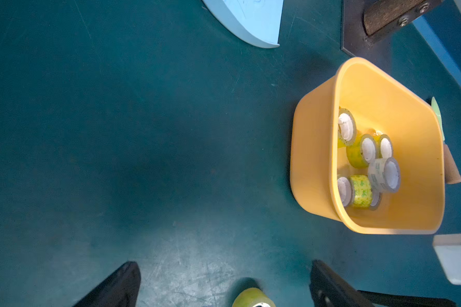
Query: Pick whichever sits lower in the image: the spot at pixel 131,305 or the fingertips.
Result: the spot at pixel 131,305
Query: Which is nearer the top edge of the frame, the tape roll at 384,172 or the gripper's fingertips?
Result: the tape roll at 384,172
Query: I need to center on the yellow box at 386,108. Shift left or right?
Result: right
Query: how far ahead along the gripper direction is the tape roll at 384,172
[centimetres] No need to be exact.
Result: 13 cm
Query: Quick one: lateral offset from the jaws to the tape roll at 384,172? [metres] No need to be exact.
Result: right 0.21 m
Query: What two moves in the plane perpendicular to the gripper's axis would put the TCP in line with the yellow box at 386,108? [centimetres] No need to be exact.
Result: right 22 cm, up 4 cm
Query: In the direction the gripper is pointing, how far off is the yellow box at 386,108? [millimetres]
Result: 183 mm
